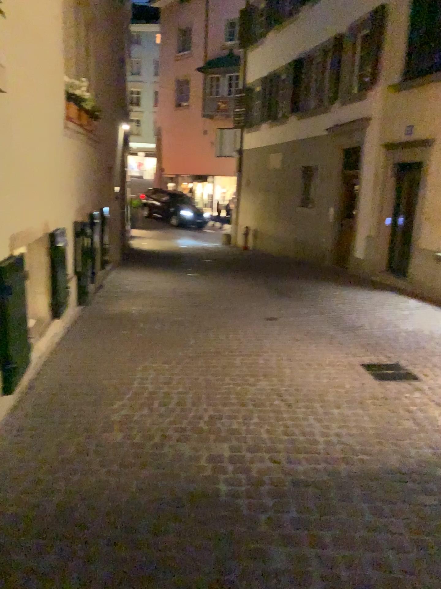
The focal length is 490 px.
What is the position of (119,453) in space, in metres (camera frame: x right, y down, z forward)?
(-0.56, 0.92, 2.70)

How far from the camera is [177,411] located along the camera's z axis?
330 cm

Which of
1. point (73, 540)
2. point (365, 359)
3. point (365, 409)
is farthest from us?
point (365, 359)

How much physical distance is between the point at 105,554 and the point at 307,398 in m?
2.10

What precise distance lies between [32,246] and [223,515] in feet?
8.58

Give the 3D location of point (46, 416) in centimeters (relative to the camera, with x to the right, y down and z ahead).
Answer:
(-110, 82, 309)

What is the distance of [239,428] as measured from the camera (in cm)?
312

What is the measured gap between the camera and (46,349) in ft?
14.4

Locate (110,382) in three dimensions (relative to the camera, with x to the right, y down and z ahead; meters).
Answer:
(-0.85, 0.73, 3.78)

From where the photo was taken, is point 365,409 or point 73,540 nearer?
point 73,540

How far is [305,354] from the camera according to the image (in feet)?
15.6

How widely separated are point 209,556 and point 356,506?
0.80 metres

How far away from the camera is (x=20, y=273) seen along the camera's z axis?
314 centimetres

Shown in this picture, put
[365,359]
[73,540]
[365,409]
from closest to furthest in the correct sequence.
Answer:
[73,540] < [365,409] < [365,359]

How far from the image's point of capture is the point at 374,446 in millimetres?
2965

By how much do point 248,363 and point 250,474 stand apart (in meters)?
1.84

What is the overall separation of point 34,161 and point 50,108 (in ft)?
2.68

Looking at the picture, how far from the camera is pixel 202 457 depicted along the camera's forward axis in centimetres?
272

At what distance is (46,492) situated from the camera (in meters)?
2.30

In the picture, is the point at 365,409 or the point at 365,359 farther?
the point at 365,359

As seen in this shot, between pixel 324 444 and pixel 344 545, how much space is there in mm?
928

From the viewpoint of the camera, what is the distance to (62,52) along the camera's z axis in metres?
4.78
